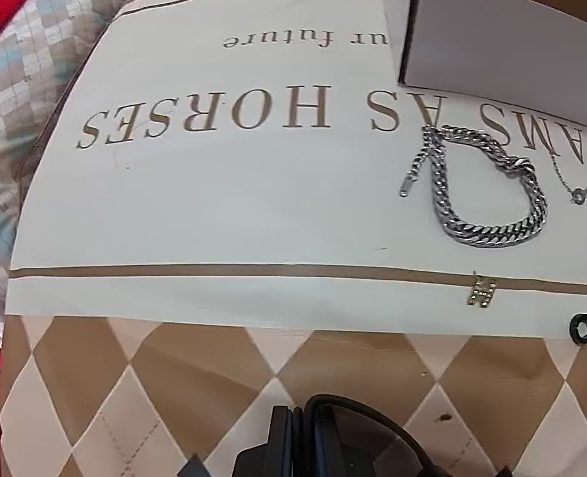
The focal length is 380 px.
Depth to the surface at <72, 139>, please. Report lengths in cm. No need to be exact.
19cm.
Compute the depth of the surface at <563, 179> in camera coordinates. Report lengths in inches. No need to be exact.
6in.
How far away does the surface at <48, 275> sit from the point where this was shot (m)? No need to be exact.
0.16m.
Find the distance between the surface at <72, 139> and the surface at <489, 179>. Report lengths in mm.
225mm.
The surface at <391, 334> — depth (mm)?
130mm.
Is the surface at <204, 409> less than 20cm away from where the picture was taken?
Yep.
